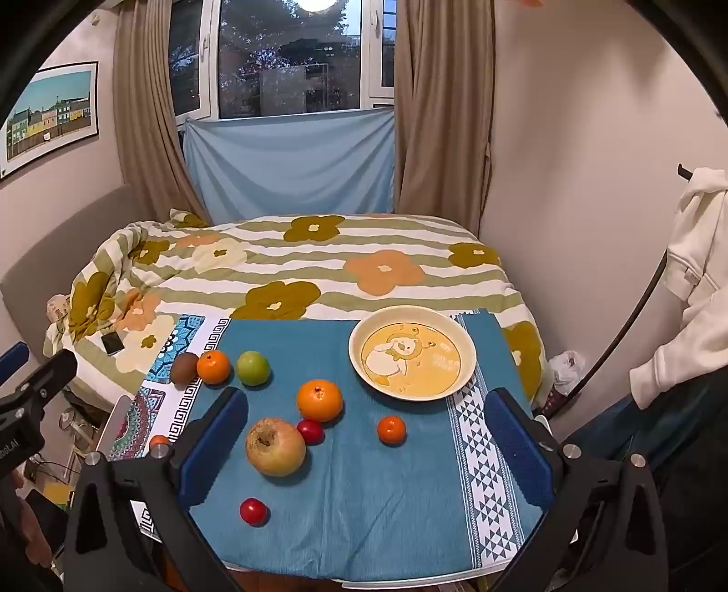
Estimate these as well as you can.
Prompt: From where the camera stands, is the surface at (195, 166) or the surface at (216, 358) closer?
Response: The surface at (216, 358).

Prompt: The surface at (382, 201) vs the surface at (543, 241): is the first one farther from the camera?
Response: Yes.

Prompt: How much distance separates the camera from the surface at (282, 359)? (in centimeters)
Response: 44.2 centimeters.

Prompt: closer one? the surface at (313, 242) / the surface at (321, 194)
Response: The surface at (313, 242).

